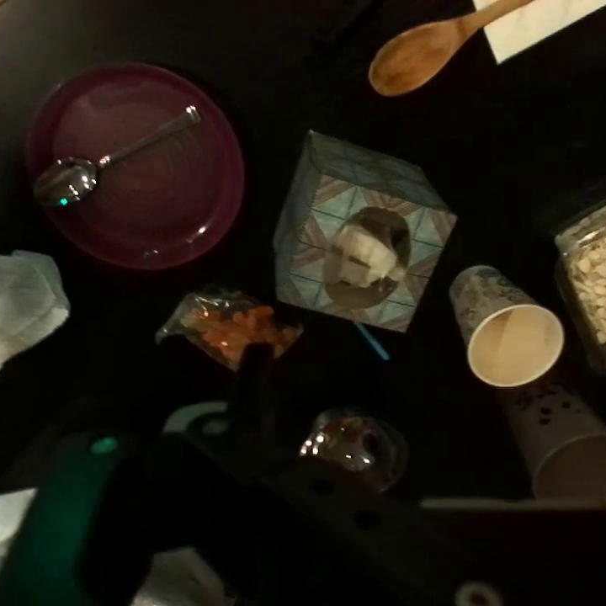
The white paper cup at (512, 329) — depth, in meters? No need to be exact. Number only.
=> 0.58
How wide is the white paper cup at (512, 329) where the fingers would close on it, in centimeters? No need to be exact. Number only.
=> 8
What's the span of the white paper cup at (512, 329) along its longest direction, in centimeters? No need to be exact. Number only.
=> 12
